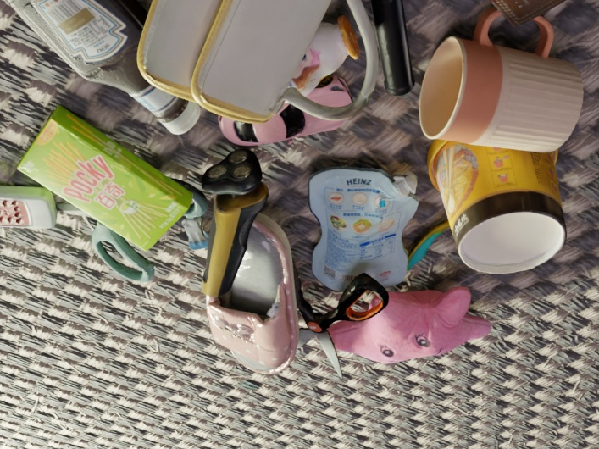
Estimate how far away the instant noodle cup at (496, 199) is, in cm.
71.9
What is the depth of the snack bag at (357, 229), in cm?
82.5
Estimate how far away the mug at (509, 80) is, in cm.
64.3
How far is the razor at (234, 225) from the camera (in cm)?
78.2
